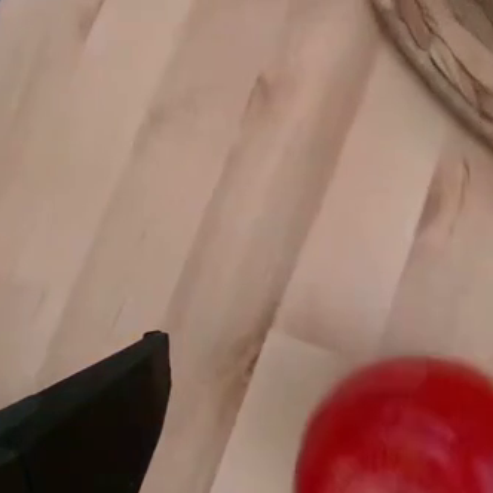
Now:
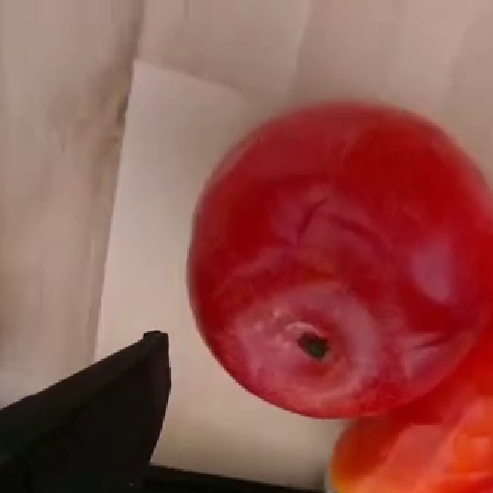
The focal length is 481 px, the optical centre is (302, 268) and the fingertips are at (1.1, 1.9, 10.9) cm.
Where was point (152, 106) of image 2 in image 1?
[274, 362]
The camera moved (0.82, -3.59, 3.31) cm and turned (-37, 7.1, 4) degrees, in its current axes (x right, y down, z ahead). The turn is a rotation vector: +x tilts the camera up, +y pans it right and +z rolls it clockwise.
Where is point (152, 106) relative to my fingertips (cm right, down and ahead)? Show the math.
In image 1: (274, 362)
Lens distortion: small
With the camera's turn undone = (274, 362) rotated by (37, -7.1, -4) degrees = (201, 37)
Parallax in y = 37 - 106 = -69 px
Pixels from centre = 37 - 268 = -231 px
Depth = (focal length * move down - pixels from centre * move ahead) / parallax = (481 * (-3.59) - (-231) * 3.31) / (-69) = (-1726.79 - (-764.61)) / (-69) = -962.18 / (-69) = 13.9 cm
Right of the camera = (x - centre x) * depth / focal length = (152 - 302) * 13.9 / 481 = -4.3 cm
Down from the camera = (y - centre y) * depth / focal length = (106 - 268) * 13.9 / 481 = -4.7 cm
From the fingertips = (right, down, depth) - fingertips = (-4.3, -4.7, 13.9) - (1.1, 1.9, 10.9) = (-5.4, -6.6, 3.0) cm
Between the fingers? no
